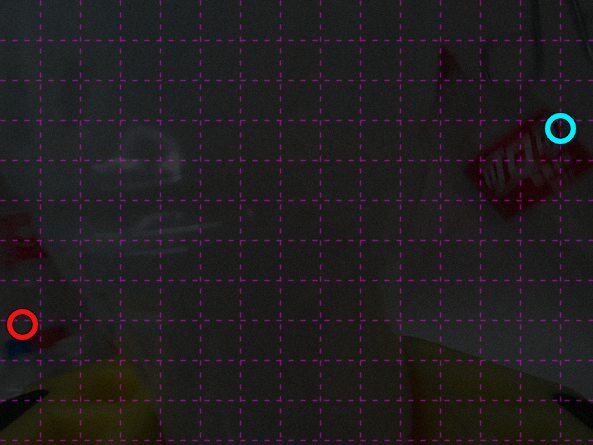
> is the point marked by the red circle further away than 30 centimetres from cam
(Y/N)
Y
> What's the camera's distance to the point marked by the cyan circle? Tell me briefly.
Approximately 21.2 centimetres.
